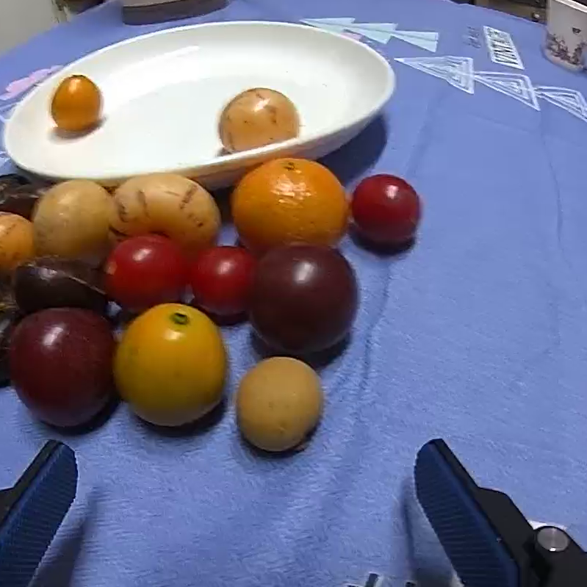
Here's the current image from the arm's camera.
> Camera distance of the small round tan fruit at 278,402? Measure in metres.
~0.129 m
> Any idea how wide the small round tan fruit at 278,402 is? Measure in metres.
~0.025 m
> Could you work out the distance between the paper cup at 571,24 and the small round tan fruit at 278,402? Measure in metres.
~0.544 m
